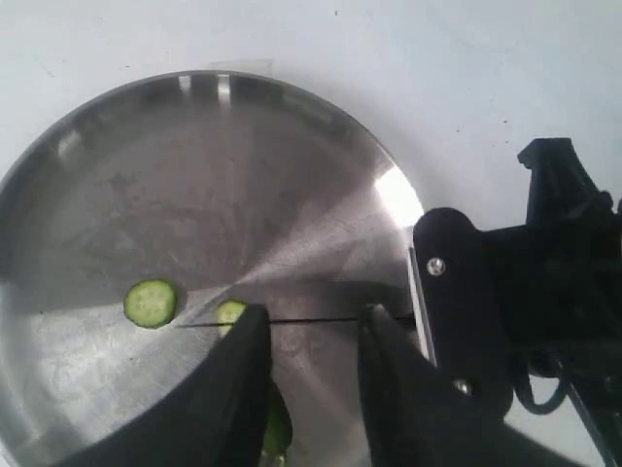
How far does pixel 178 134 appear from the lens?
29.5 centimetres

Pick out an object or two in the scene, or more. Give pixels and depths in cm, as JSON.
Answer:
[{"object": "plate", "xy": [293, 108], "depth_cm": 31.7}]

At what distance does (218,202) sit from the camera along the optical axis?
289 millimetres

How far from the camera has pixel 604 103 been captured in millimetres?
395

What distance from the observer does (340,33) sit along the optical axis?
350 mm

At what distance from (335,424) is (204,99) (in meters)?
0.209

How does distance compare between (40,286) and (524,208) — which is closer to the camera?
(40,286)

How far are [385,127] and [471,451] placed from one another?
0.290 m

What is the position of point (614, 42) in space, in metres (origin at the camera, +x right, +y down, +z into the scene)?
(0.267, -0.148, 0.421)

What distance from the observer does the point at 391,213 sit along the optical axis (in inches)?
12.43

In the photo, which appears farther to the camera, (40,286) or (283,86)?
(283,86)

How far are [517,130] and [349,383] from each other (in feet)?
0.743

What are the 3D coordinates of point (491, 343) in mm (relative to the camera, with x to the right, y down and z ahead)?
(59, 43, 156)

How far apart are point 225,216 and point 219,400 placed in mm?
217

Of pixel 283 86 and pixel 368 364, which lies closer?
pixel 368 364

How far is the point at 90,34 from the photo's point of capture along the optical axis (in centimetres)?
30.5

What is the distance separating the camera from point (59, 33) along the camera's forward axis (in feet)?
0.985

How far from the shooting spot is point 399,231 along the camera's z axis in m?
0.314
